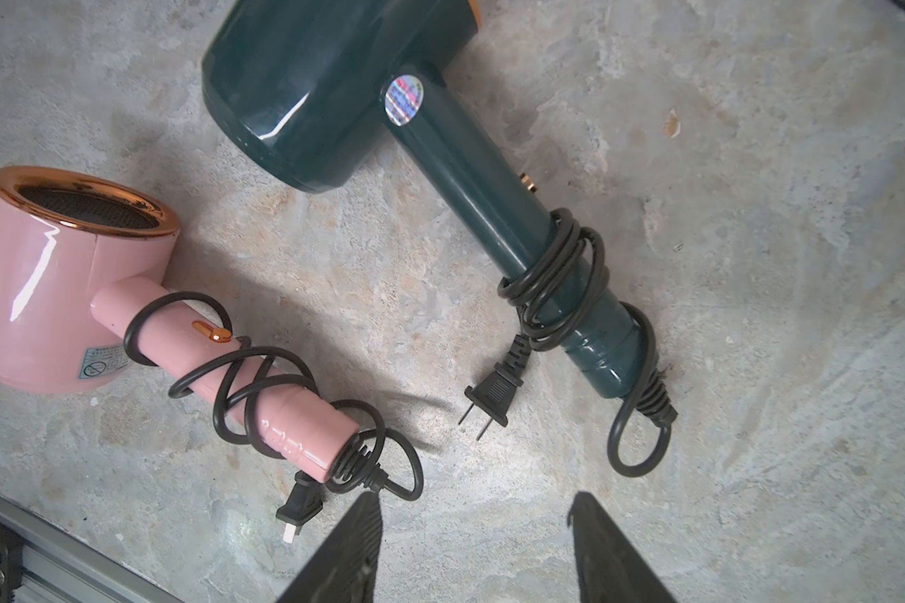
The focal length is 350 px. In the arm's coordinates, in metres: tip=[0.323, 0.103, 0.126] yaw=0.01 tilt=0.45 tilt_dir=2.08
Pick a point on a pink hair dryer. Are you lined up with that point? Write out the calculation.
Pink hair dryer: pixel (79, 239)
Spot straight below the gripper: (516, 393)
Error right in the picture ≈ -0.226 m
Error up in the picture ≈ 0.074 m
Picture right, in the arm's axes = (cos(yaw), sin(yaw)) = (cos(0.01), sin(0.01)) = (1.000, 0.010)
Picture up, in the arm's axes = (-sin(yaw), cos(yaw)) = (-0.010, 1.000)
Move = error right × picture right + error up × picture up = -0.226 × (1.000, 0.010) + 0.074 × (-0.010, 1.000) = (-0.227, 0.072) m
Goal = tip + move = (0.323, 0.103) + (-0.227, 0.072) = (0.096, 0.175) m
Distance to move = √((-0.227)² + 0.072²) = 0.238 m
Lined up (within 0.02 m)? 0.238 ≥ 0.02, so no
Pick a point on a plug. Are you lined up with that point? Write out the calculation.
Plug: pixel (490, 395)
Spot straight below the gripper: (516, 393)
Error right in the picture ≈ -0.013 m
Error up in the picture ≈ -0.002 m
Picture right, in the arm's axes = (cos(yaw), sin(yaw)) = (cos(0.01), sin(0.01)) = (1.000, 0.010)
Picture up, in the arm's axes = (-sin(yaw), cos(yaw)) = (-0.010, 1.000)
Move = error right × picture right + error up × picture up = -0.013 × (1.000, 0.010) + (-0.002) × (-0.010, 1.000) = (-0.013, -0.002) m
Goal = tip + move = (0.323, 0.103) + (-0.013, -0.002) = (0.310, 0.101) m
Distance to move = √((-0.013)² + (-0.002)²) = 0.013 m
Lined up (within 0.02 m)? 0.013 < 0.02, so yes
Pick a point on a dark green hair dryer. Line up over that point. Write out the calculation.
Dark green hair dryer: pixel (332, 48)
Spot straight below the gripper: (516, 393)
Error right in the picture ≈ -0.068 m
Error up in the picture ≈ 0.141 m
Picture right, in the arm's axes = (cos(yaw), sin(yaw)) = (cos(0.01), sin(0.01)) = (1.000, 0.010)
Picture up, in the arm's axes = (-sin(yaw), cos(yaw)) = (-0.010, 1.000)
Move = error right × picture right + error up × picture up = -0.068 × (1.000, 0.010) + 0.141 × (-0.010, 1.000) = (-0.069, 0.140) m
Goal = tip + move = (0.323, 0.103) + (-0.069, 0.140) = (0.254, 0.243) m
Distance to move = √((-0.069)² + 0.140²) = 0.156 m
Already lined up (within 0.02 m)? 0.156 ≥ 0.02, so no
